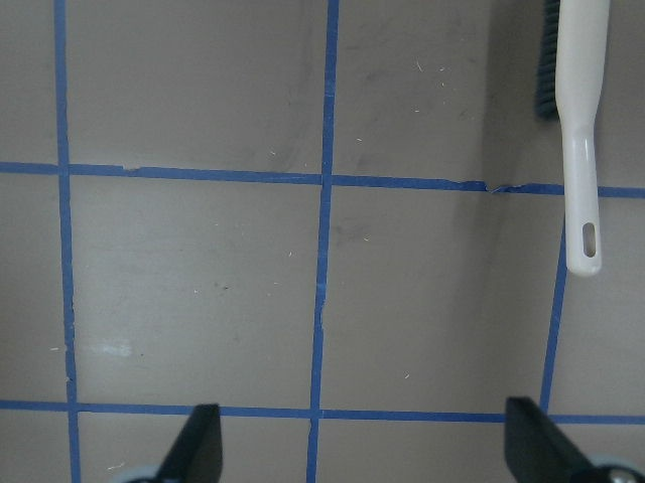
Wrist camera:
The forward offset of the brush handle at <583, 22> from the gripper's fingertips along the approach axis is 240 mm.
Compared with the jaws, the brush handle at <583, 22> is off to the right.
